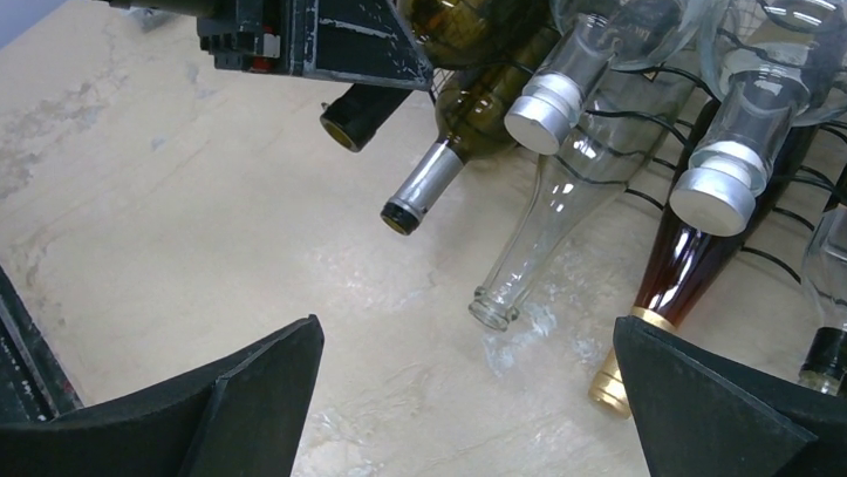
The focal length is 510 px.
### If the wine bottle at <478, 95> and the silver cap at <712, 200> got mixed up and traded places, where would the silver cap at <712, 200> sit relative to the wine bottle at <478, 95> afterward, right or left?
left

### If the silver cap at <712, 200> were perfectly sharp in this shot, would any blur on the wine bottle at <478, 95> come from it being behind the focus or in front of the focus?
behind the focus

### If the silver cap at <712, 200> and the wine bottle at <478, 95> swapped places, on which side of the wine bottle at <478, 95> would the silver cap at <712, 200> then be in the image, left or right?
left

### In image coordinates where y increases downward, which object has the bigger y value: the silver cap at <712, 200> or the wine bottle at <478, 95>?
the silver cap

